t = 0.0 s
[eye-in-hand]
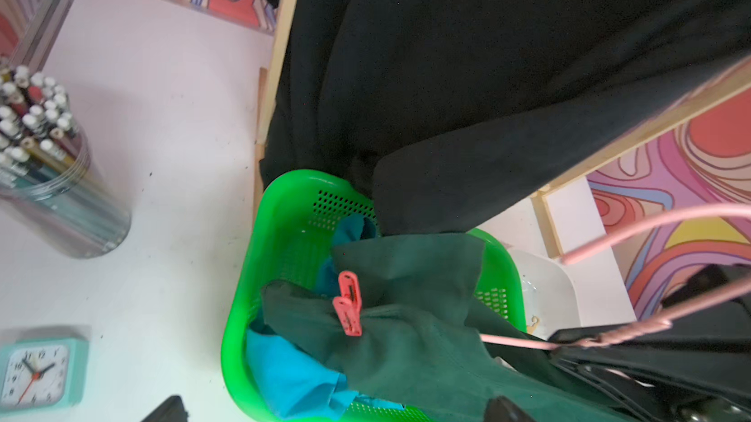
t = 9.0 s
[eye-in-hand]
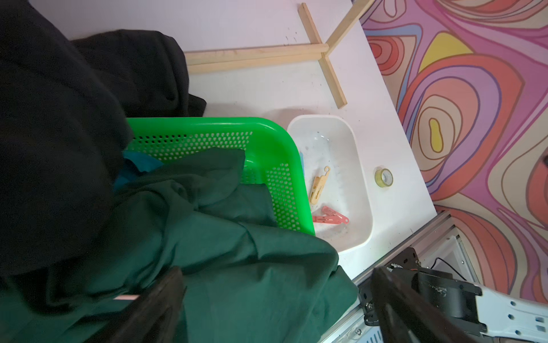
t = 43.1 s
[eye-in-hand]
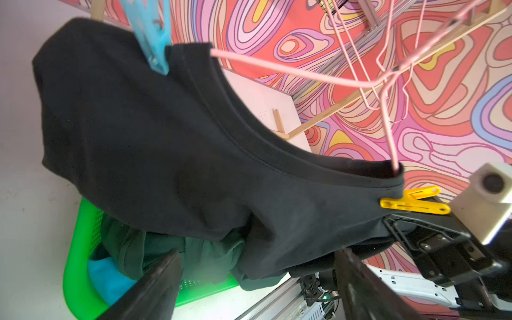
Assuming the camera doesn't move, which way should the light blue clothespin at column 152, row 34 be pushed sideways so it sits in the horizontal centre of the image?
right
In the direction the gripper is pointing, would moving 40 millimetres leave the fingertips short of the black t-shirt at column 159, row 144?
yes
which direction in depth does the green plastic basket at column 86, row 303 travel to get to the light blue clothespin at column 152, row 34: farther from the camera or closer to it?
closer
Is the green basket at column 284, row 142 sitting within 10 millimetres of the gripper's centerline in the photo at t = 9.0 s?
no
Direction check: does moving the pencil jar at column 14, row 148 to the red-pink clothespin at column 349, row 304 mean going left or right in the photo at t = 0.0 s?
right
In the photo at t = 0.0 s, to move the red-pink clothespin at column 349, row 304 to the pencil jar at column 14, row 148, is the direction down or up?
up
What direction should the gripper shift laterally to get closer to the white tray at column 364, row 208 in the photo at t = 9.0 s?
right
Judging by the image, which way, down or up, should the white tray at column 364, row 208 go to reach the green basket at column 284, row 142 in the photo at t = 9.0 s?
up
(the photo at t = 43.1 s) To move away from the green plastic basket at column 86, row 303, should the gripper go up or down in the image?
up
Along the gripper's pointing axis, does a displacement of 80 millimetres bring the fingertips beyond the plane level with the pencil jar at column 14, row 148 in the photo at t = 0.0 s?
no
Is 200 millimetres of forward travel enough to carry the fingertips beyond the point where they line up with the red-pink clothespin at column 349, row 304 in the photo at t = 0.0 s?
yes
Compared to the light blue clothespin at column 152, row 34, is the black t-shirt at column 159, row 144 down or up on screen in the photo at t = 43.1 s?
down
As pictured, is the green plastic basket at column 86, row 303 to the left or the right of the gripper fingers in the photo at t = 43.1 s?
left
